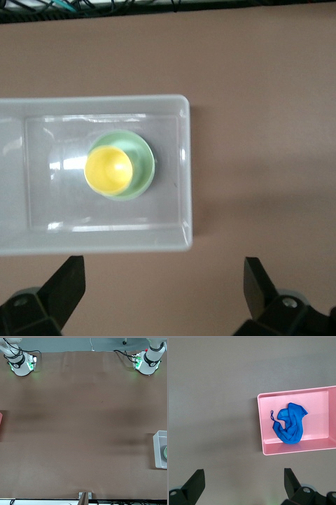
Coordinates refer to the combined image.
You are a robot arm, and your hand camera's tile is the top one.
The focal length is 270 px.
- Estimate the straight-line distance from the gripper tips to the bowl at x=139, y=164.
1: 11.9 inches
2: 4.6 inches
3: 2.9 inches
4: 7.4 inches
- 1
- What lateral and vertical jog brings the TCP onto the line toward the box at x=5, y=175?
1: left by 11.4 inches, down by 1.1 inches
2: right by 11.4 inches, down by 1.1 inches
3: left by 11.4 inches, up by 1.1 inches
4: right by 11.4 inches, up by 1.1 inches
- 3
- What's the distance from the claw tips to the cup at x=108, y=171?
1: 12.1 inches
2: 7.8 inches
- 1
- How far must you still advance to be level with the box at x=5, y=175?
1: 23.3 inches
2: 5.9 inches
3: 11.7 inches
4: 3.0 inches
- 3
